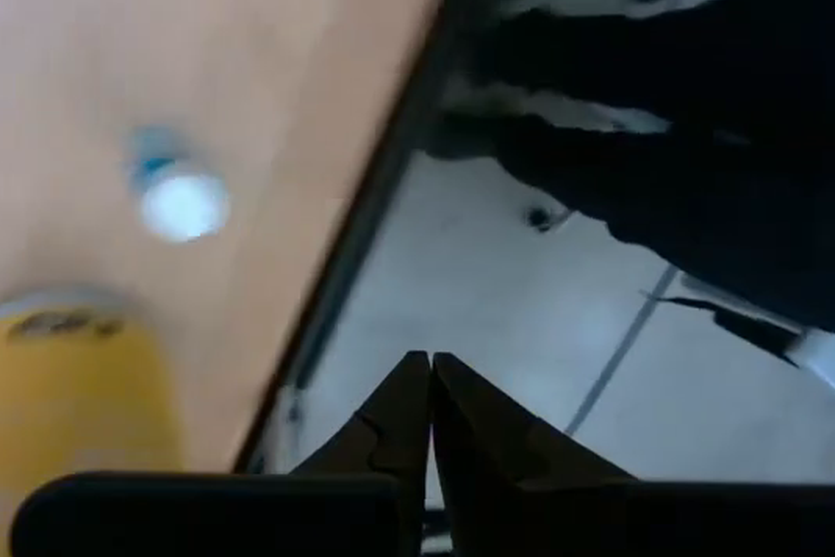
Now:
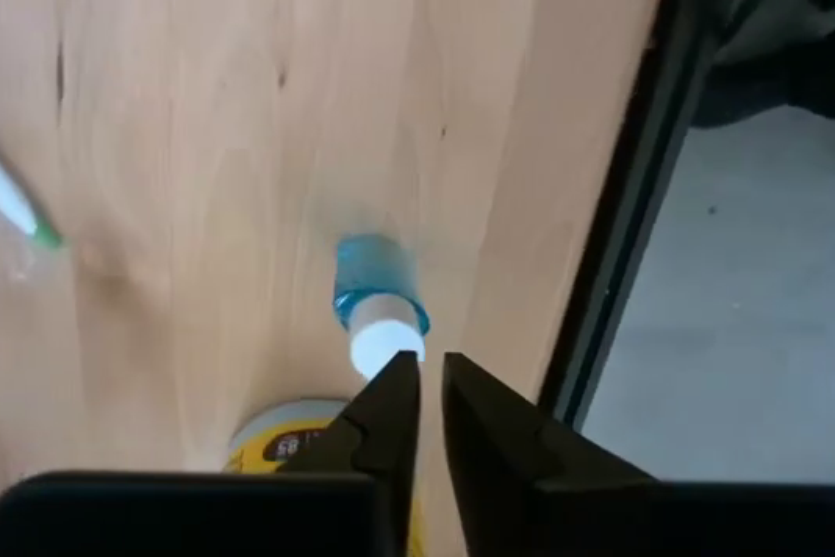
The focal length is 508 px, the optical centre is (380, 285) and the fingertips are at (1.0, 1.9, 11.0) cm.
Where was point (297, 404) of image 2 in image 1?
[58, 292]
